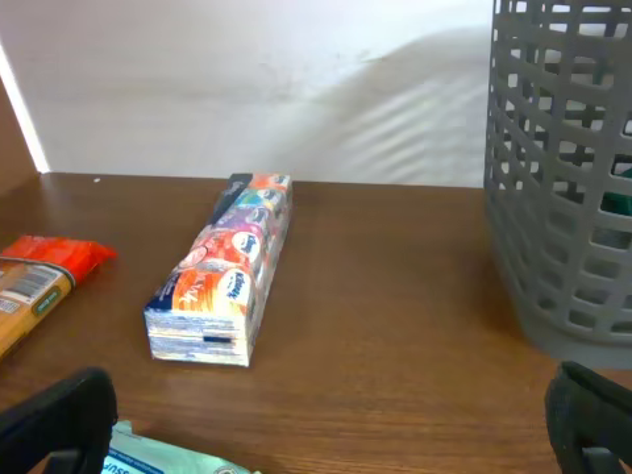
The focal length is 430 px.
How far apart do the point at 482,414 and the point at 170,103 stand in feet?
1.84

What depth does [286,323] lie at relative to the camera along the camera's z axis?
375 mm

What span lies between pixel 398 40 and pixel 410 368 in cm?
40.2

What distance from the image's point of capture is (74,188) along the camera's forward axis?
2.131ft

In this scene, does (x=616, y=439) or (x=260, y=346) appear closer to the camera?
(x=616, y=439)

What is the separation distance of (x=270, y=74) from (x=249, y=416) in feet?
1.45

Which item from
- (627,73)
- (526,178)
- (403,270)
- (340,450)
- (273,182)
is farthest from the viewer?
(273,182)

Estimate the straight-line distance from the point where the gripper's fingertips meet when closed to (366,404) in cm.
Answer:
22.0

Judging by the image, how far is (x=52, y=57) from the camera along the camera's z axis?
2.041 ft

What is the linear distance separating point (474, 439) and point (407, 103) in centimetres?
42.5

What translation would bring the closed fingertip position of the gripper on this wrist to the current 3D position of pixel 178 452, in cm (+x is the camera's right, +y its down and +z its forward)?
(-8.0, 8.4, 14.3)

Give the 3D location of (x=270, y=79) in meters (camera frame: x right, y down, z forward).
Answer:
(-0.060, -0.212, 0.580)

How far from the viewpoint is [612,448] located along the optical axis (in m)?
0.07

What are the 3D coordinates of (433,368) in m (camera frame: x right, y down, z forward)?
(0.090, 0.100, 0.322)

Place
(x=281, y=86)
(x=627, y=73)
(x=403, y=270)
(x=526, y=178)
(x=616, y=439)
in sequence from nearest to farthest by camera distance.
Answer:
(x=616, y=439) < (x=627, y=73) < (x=526, y=178) < (x=403, y=270) < (x=281, y=86)

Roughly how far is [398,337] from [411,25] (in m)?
0.38

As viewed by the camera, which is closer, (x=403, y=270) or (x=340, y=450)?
(x=340, y=450)

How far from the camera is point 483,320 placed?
0.36 metres

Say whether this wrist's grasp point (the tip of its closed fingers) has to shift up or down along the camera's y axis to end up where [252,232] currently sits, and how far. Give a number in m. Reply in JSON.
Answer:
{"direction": "up", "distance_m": 0.038}

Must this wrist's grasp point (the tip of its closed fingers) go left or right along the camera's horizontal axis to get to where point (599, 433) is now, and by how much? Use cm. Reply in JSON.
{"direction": "right", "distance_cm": 4.6}

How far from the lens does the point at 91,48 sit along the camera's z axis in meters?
0.60

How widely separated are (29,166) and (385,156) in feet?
1.83

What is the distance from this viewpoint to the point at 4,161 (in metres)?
0.65

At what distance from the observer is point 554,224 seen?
0.29 metres

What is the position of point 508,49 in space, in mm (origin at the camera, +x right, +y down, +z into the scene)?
(145, -141, 312)

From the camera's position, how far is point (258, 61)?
1.873 feet

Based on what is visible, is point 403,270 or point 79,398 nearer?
point 79,398
